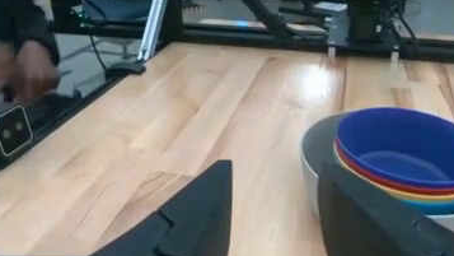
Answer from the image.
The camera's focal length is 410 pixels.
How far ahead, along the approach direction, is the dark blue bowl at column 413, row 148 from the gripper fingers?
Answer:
roughly 24.4 cm
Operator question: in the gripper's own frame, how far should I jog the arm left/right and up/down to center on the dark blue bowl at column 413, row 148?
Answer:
right by 14.5 cm / down by 11.4 cm
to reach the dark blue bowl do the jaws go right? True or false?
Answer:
true
